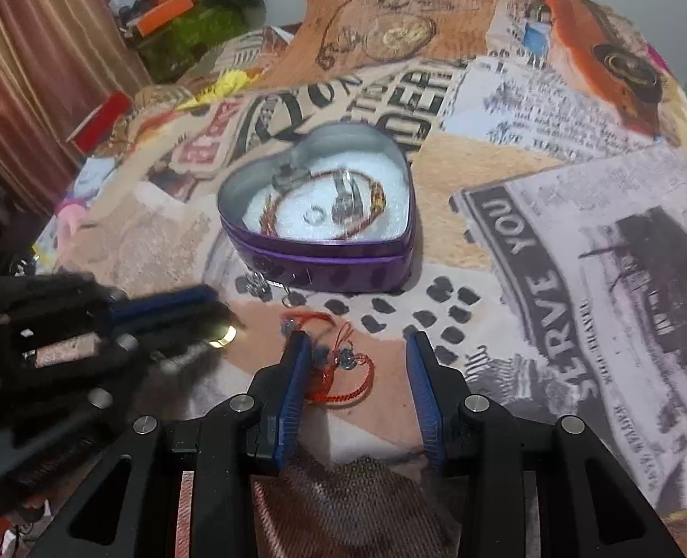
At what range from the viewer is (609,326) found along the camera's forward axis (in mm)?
114

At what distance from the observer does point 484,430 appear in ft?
0.220

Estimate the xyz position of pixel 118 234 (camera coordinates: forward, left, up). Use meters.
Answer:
(0.223, 0.187, 0.034)

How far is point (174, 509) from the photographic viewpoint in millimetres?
58

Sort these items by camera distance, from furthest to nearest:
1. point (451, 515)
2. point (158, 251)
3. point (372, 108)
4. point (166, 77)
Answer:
point (166, 77), point (372, 108), point (158, 251), point (451, 515)

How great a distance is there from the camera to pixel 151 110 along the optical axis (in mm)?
741

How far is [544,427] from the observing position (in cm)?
6.9

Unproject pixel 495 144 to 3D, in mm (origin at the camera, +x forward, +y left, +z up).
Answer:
(191, -103, 90)

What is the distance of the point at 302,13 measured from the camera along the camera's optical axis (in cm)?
121.6

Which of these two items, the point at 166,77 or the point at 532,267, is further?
the point at 166,77

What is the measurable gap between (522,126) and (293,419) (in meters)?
0.235

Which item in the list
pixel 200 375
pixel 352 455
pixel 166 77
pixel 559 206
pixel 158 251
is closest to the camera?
pixel 352 455

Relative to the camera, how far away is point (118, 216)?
0.805 ft

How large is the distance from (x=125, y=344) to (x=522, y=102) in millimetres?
296

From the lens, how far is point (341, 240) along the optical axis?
0.138 metres

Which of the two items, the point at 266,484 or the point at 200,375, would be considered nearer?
the point at 266,484

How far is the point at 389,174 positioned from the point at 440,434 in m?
0.123

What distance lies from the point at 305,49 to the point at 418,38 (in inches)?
8.72

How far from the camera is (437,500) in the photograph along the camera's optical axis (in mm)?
82

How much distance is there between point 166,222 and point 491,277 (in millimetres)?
227

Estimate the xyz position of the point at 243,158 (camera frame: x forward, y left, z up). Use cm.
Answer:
(24.2, 8.1, 9.6)

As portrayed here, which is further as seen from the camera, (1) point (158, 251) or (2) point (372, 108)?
(2) point (372, 108)

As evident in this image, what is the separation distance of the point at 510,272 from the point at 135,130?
97.4cm
